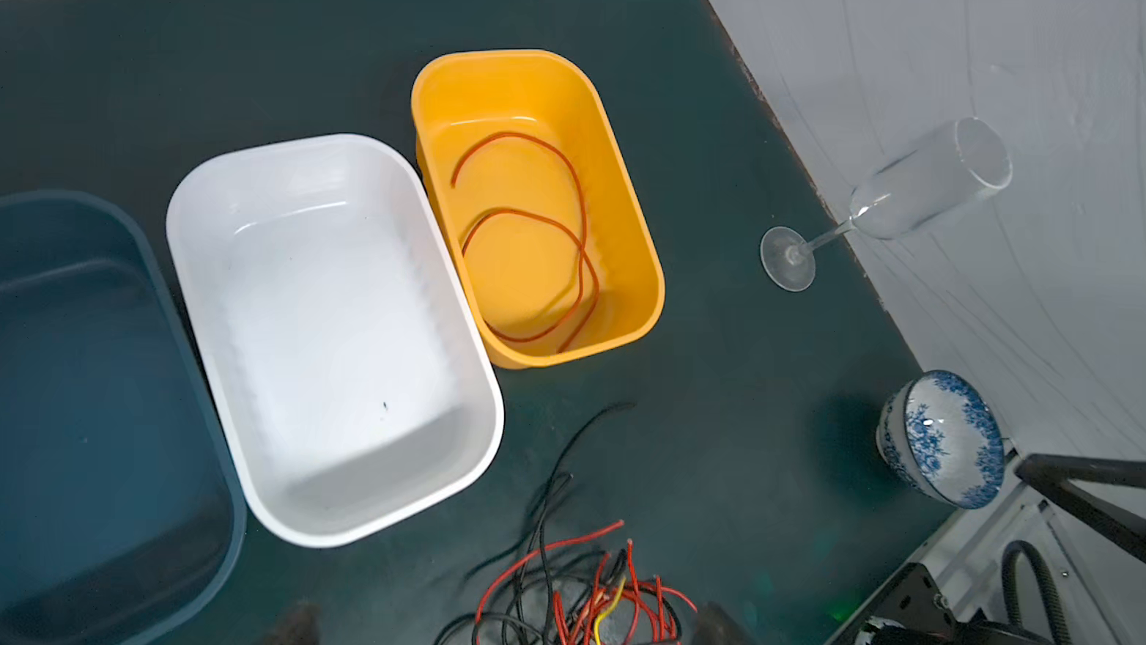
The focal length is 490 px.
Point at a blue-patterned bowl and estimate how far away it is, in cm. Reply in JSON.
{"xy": [936, 432], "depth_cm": 48.9}
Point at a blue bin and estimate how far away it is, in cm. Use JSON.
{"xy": [28, 508], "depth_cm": 29.8}
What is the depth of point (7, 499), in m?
0.30
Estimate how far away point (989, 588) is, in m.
0.49
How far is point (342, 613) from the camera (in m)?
0.33
